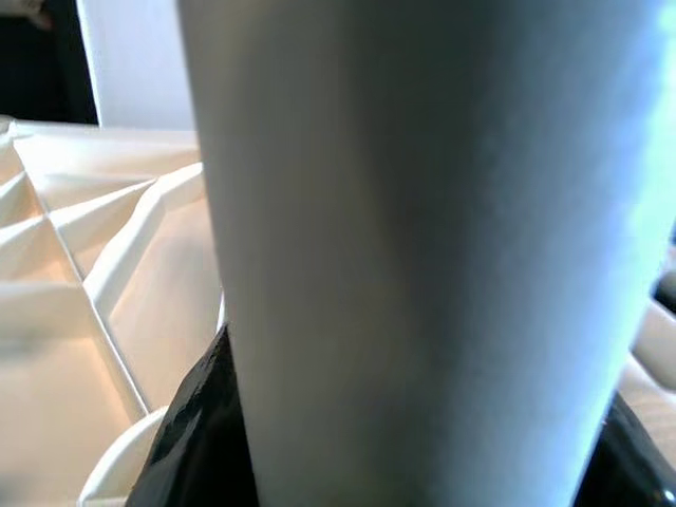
distance between the leg at pixel (421, 231) and the spot at pixel (527, 283):
0.6 inches.
distance between the spot at pixel (532, 20) and the spot at pixel (92, 102):
26.5 inches.
distance between the spot at pixel (35, 268) and the spot at pixel (274, 266):
10.9 inches.
distance between the spot at pixel (627, 170) and the spot at pixel (110, 307):
9.9 inches.
the leg at pixel (421, 231) z distance from camera:
1.9 inches.
which nearer the spot at pixel (110, 307) vs the spot at pixel (627, 170):
The spot at pixel (627, 170).
nearer item, the spot at pixel (527, 283) vs the spot at pixel (92, 102):
The spot at pixel (527, 283).
